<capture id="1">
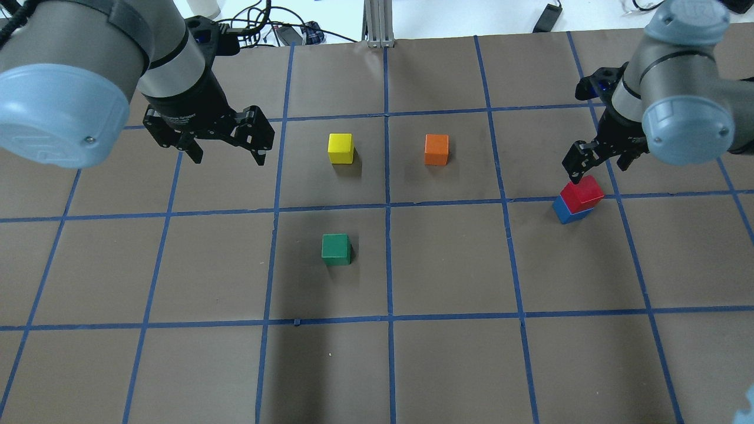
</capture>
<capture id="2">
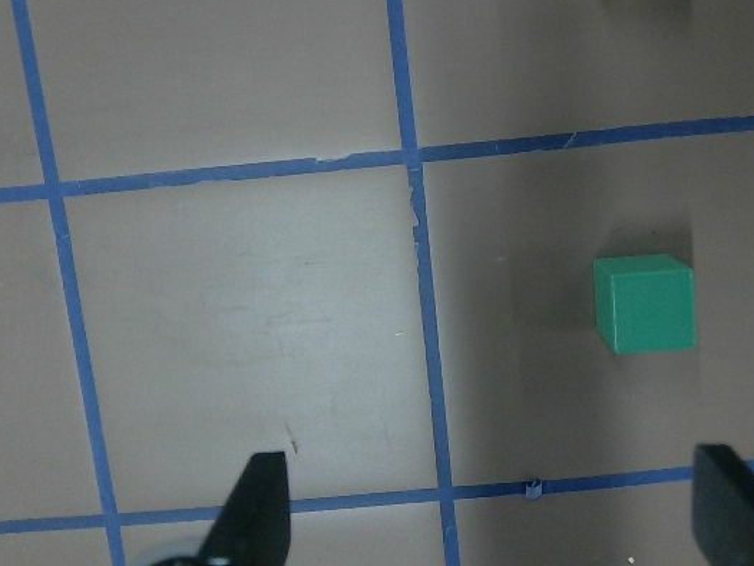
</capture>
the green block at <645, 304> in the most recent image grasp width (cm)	6
